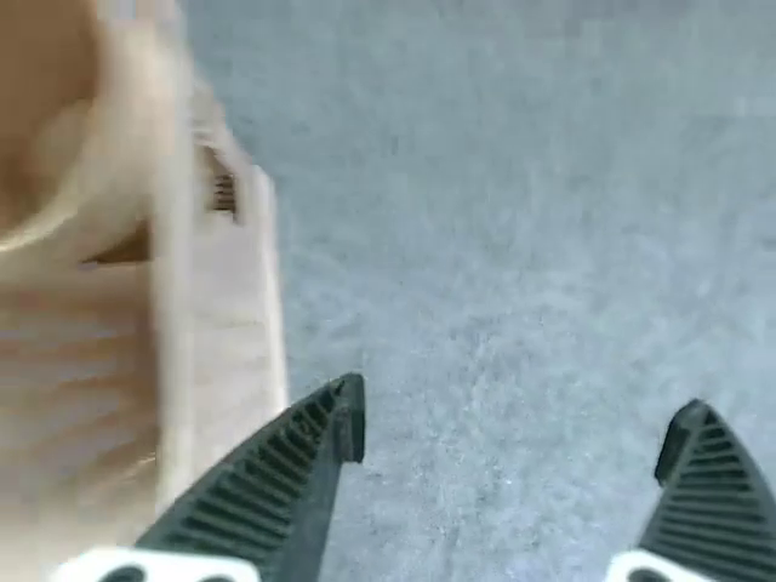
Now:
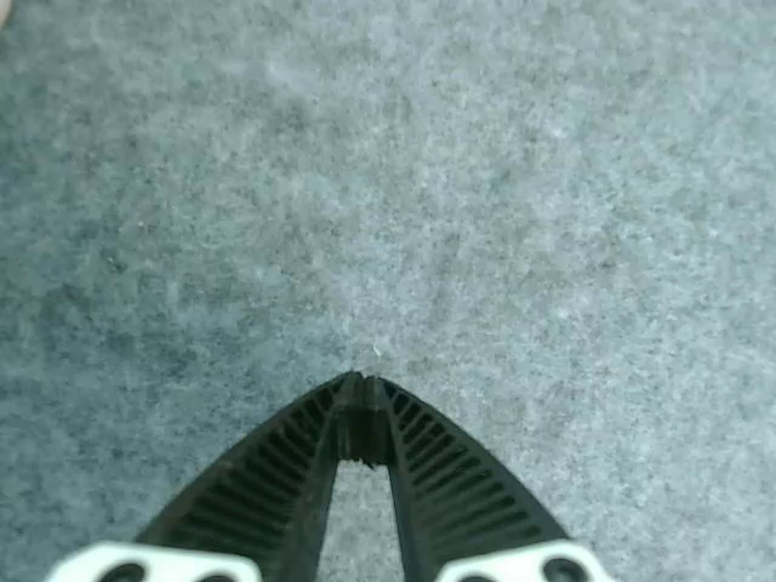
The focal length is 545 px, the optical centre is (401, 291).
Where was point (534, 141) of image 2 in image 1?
[497, 480]
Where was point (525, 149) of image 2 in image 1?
[492, 484]
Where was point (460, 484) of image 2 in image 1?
on the gripper
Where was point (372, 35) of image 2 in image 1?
[415, 427]
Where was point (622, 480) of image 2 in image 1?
out of view
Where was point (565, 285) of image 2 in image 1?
[511, 557]
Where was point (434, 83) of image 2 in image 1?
[446, 450]
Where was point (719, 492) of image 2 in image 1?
out of view
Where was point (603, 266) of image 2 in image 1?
[531, 546]
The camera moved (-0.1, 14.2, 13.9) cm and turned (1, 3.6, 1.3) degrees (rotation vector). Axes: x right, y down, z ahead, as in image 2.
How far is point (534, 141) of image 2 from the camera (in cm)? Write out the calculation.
Match in image 1: (497, 480)
Lens distortion: small
With the camera's turn undone = (497, 480) rotated by (-1, -3.6, -1.3) degrees = (467, 487)
Shift in y = 487 − 141 = 346 px
Pixels from centre = 487 − 291 = 196 px
Depth = (focal length × move down − pixels from centre × move ahead) / shift = (545 × 14.2 − 196 × 13.9) / 346 = (7739 − 2724.4) / 346 = 5014.6 / 346 = 14.5 cm
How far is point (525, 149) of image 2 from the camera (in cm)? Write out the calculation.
Match in image 1: (492, 484)
Lens distortion: small
With the camera's turn undone = (492, 484) rotated by (-1, -3.6, -1.3) degrees = (462, 491)
Shift in y = 491 − 149 = 342 px
Pixels from centre = 491 − 291 = 200 px
Depth = (focal length × move down − pixels from centre × move ahead) / shift = (545 × 14.2 − 200 × 13.9) / 342 = (7739 − 2780) / 342 = 4959 / 342 = 14.5 cm
